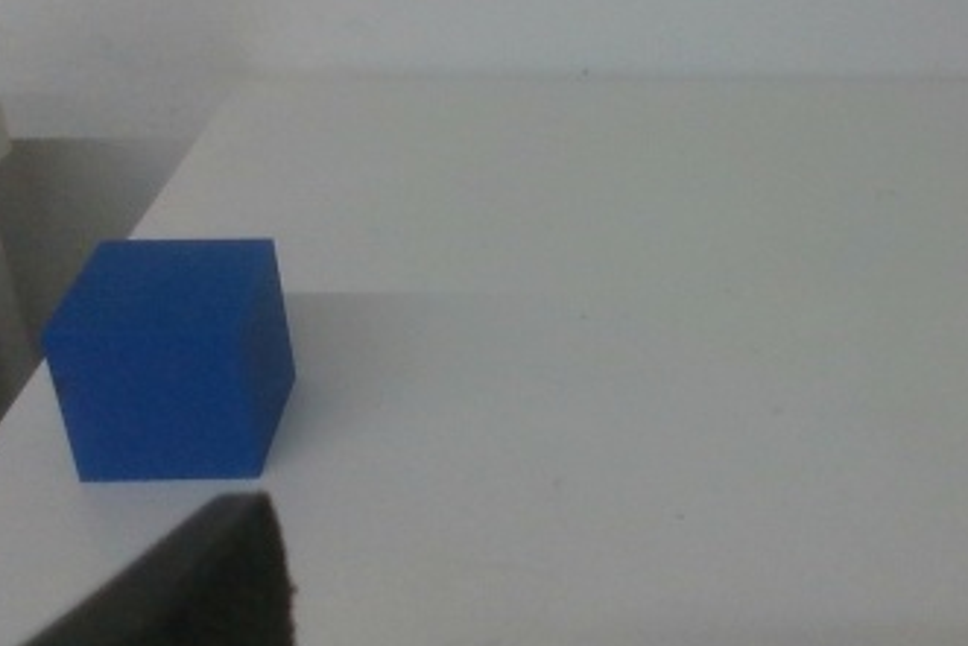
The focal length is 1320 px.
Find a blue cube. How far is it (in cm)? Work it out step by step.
Position in the image: (165, 334)
Edge pixels: (166, 240), (172, 476)
Size in the image = √((172 - 166)² + (476 - 240)²) = 236 px
Real size ≈ 7.0 cm
Depth = focal length · real size / size in the image = 1320 · 7.0 / 236 = 39.2 cm
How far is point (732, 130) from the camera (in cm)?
59.7
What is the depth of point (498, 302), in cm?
47.3
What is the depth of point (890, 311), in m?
0.465
